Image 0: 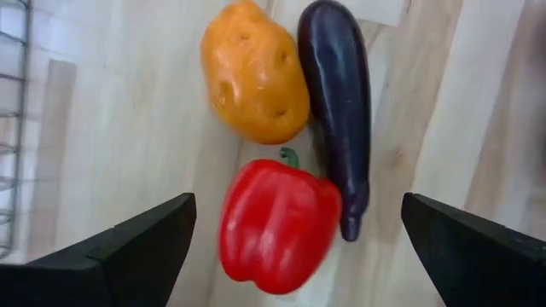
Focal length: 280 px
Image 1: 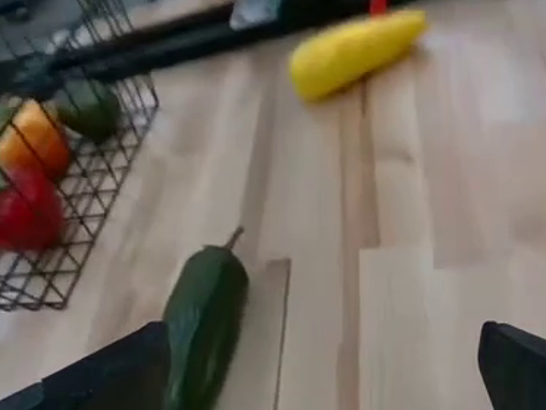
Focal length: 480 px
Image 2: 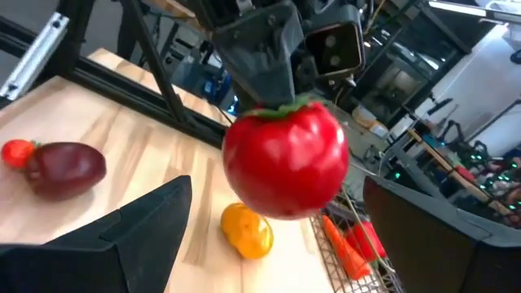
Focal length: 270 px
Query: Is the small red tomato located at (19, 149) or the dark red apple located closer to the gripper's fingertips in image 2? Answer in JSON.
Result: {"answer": "dark red apple"}
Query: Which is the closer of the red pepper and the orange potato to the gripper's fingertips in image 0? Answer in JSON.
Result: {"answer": "red pepper"}
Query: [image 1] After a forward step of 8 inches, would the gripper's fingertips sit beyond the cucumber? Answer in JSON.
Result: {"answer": true}
